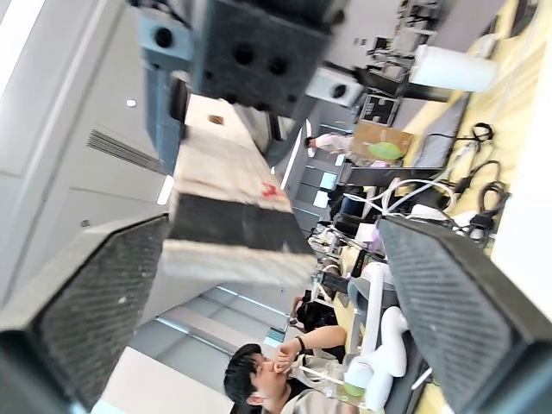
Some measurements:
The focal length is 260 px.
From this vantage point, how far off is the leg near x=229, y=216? 8.9 cm
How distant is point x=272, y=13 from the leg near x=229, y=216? 6.2 cm
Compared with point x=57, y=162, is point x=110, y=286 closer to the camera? yes
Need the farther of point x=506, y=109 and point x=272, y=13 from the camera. point x=506, y=109
